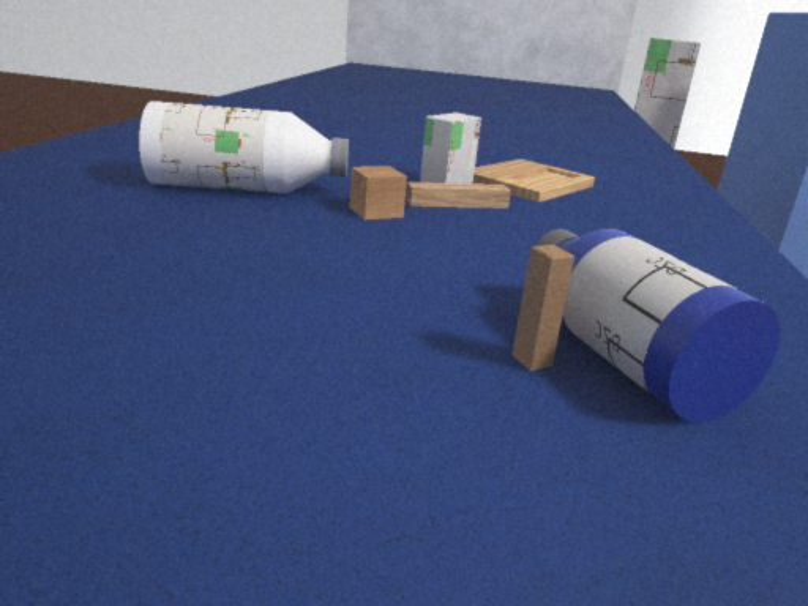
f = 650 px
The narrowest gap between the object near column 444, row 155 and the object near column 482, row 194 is 1.7 cm.
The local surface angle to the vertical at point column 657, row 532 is 90°.
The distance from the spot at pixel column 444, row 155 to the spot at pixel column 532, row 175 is 12.6 cm.
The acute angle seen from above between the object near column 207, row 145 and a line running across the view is 2°.
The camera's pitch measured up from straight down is 65°.
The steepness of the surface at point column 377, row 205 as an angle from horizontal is 90°.
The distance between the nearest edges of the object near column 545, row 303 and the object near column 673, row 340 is 1.3 cm.
